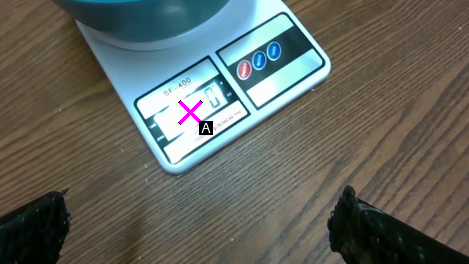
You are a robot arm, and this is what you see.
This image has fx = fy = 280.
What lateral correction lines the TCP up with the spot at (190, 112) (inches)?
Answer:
Just about 0.4 inches left.
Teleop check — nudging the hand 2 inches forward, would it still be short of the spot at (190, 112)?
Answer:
Yes
